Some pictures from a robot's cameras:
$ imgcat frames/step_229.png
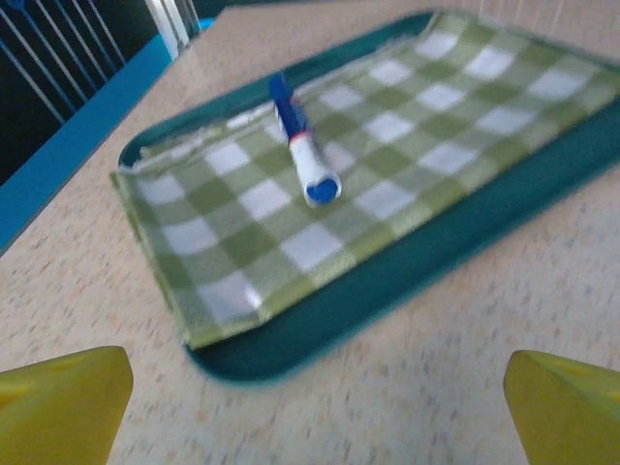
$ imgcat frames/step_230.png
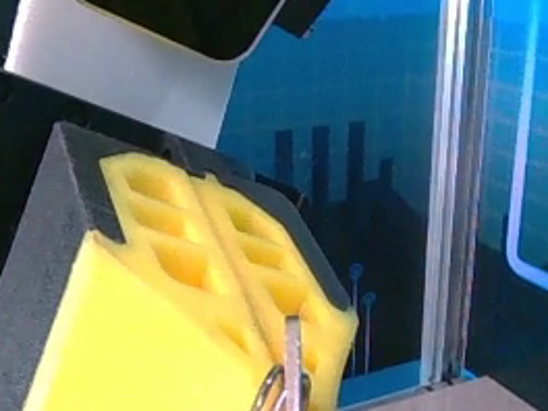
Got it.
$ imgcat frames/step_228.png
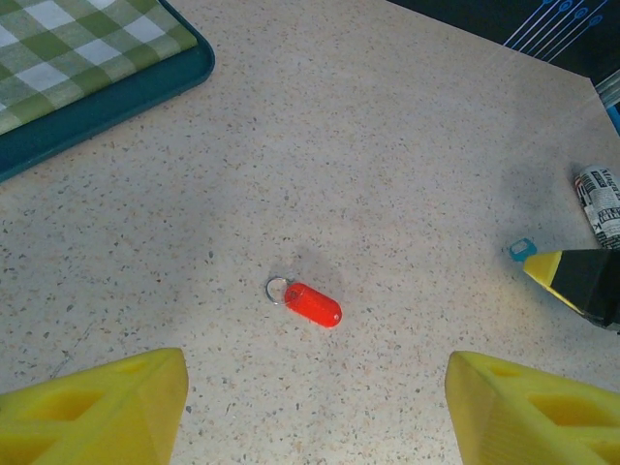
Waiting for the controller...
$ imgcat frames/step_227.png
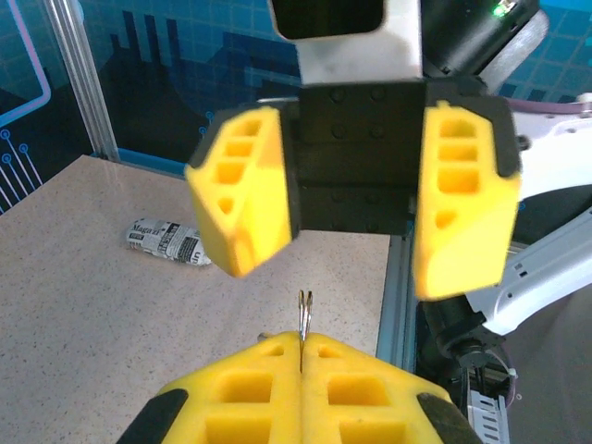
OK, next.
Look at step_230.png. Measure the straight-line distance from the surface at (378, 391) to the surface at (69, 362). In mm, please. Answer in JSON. {"estimate_mm": 880}
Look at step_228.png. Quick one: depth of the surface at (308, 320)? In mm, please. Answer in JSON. {"estimate_mm": 290}
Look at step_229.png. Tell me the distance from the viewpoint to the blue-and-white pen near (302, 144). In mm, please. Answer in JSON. {"estimate_mm": 222}
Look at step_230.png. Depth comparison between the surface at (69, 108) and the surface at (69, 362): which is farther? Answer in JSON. {"estimate": "surface at (69, 108)"}
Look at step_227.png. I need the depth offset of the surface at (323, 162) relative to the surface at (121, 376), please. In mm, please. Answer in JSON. {"estimate_mm": -307}
